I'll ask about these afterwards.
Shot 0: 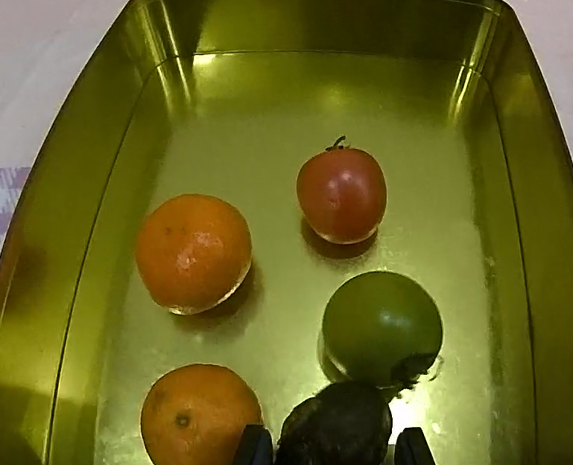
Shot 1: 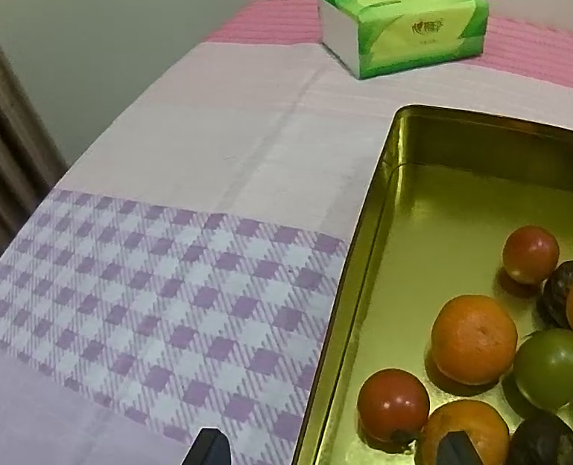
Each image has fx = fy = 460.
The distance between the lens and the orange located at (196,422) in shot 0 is 11.9 centimetres.
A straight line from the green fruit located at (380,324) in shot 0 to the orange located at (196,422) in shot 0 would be 5.9 centimetres long.
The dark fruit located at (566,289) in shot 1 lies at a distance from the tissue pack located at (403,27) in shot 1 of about 27.6 centimetres.
